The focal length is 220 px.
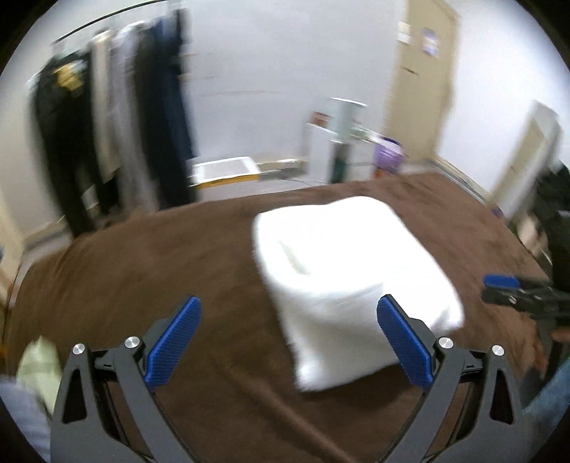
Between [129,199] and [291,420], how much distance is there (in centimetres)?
82.8

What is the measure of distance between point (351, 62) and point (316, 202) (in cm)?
130.4

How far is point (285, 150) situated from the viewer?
1.365 metres

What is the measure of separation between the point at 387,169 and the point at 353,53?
89.2 cm

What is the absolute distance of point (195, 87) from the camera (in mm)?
853

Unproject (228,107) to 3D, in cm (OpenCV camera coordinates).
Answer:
(-32.0, -70.5, 101.6)

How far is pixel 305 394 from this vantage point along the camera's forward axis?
7.79 inches

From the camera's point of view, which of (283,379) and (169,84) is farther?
(169,84)

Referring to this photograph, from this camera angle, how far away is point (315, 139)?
4.272ft

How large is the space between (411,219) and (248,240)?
0.366 meters

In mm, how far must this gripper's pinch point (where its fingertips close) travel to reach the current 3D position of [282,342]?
151

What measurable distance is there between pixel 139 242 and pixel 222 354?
0.830ft

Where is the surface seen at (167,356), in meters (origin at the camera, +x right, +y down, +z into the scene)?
(-0.049, 0.049, 0.069)

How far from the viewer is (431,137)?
6.142ft

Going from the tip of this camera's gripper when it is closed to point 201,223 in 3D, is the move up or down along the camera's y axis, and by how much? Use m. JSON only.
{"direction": "up", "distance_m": 0.058}

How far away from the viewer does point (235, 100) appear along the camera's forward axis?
1006mm

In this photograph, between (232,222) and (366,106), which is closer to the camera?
(232,222)

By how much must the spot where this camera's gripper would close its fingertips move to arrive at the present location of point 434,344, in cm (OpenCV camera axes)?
(5.9, 0.9, -6.7)

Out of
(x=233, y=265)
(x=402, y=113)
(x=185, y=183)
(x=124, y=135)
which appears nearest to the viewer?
(x=233, y=265)

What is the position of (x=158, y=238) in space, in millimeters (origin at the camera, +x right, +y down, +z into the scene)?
(-229, 5, 341)

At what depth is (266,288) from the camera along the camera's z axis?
302 millimetres

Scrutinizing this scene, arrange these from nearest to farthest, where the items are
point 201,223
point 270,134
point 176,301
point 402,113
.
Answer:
1. point 176,301
2. point 201,223
3. point 270,134
4. point 402,113

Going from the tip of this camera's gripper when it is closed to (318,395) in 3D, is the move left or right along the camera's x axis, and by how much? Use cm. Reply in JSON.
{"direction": "right", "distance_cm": 3.6}

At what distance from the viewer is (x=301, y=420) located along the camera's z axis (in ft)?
0.571

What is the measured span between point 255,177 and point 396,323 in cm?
106.4

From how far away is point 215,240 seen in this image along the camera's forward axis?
1.164 feet

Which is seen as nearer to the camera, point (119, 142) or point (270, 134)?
point (119, 142)
